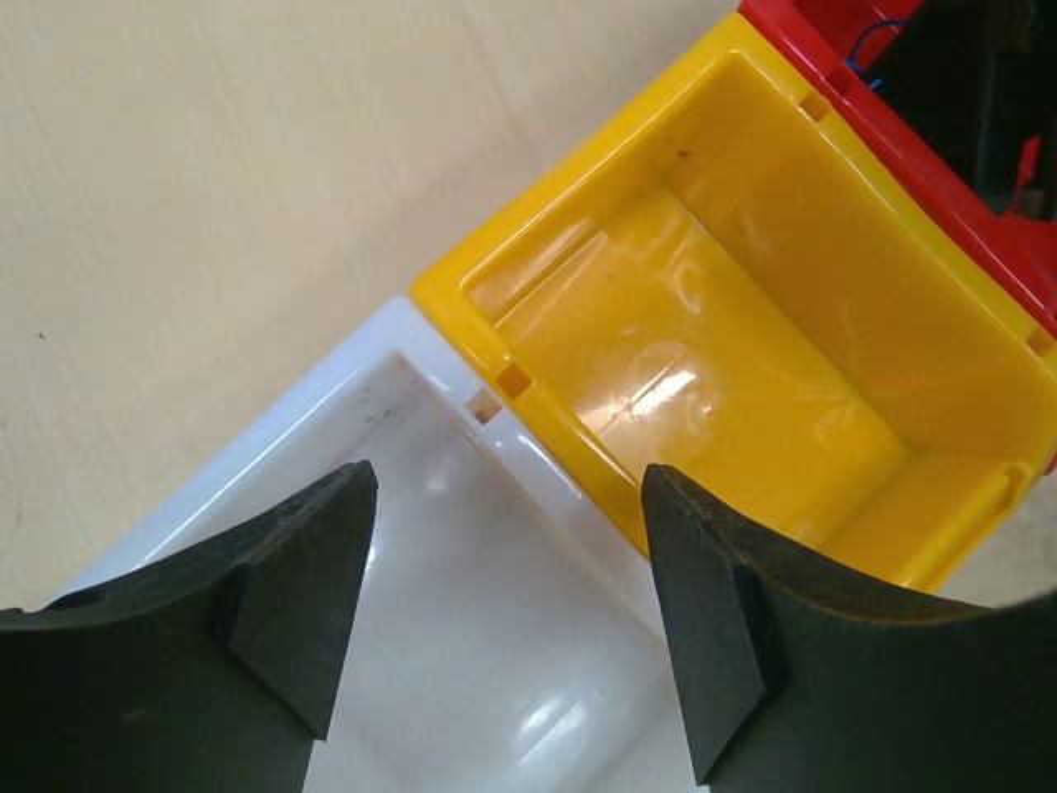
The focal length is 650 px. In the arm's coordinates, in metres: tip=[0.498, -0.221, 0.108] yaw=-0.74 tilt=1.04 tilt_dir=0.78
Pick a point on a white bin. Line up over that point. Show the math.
White bin: pixel (430, 494)
Going straight down, the gripper lands at: (507, 477)
Error right in the image ~ -0.023 m
Error up in the image ~ -0.002 m
Image right, in the arm's axes = (cos(yaw), sin(yaw)) = (cos(-0.74), sin(-0.74)) = (0.738, -0.674)
Image up, in the arm's axes = (-sin(yaw), cos(yaw)) = (0.674, 0.738)
Move = error right * image right + error up * image up = -0.023 * (0.738, -0.674) + (-0.002) * (0.674, 0.738) = (-0.018, 0.014) m
Target = tip + move = (0.498, -0.221) + (-0.018, 0.014) = (0.480, -0.207) m
Distance to move = sqrt((-0.018)**2 + 0.014**2) = 0.023 m
Lined up already (within 0.02 m)? 0.023 >= 0.02, so no
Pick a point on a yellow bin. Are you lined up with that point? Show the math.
Yellow bin: pixel (712, 365)
Going straight down, the gripper lands at: (507, 477)
Error right in the image ~ 0.081 m
Error up in the image ~ 0.044 m
Image right, in the arm's axes = (cos(yaw), sin(yaw)) = (cos(-0.74), sin(-0.74)) = (0.738, -0.674)
Image up, in the arm's axes = (-sin(yaw), cos(yaw)) = (0.674, 0.738)
Move = error right * image right + error up * image up = 0.081 * (0.738, -0.674) + 0.044 * (0.674, 0.738) = (0.089, -0.022) m
Target = tip + move = (0.498, -0.221) + (0.089, -0.022) = (0.587, -0.243) m
Distance to move = sqrt(0.089**2 + (-0.022)**2) = 0.092 m
Lined up (within 0.02 m)? 0.092 >= 0.02, so no
